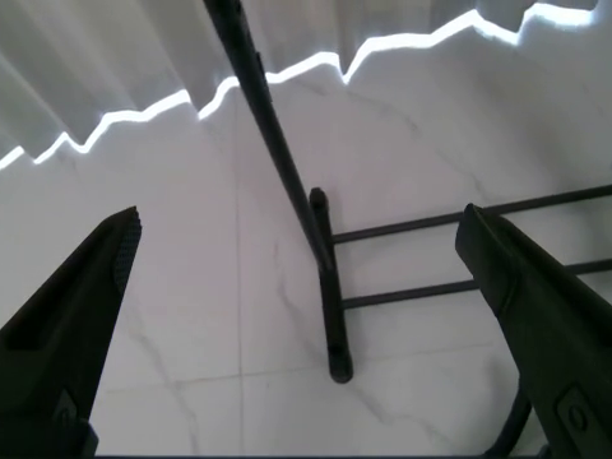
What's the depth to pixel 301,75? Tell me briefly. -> Along the camera's viewing axis, pixel 301,75 is 46.0 inches out.
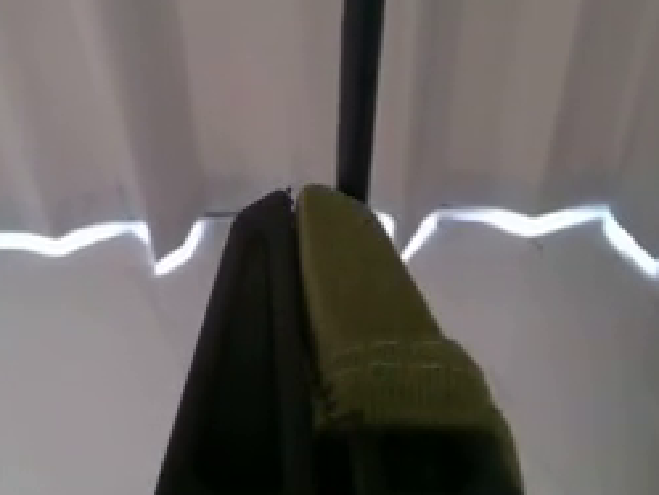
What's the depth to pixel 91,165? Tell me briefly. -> Along the camera's viewing axis, pixel 91,165 is 54.9 inches out.
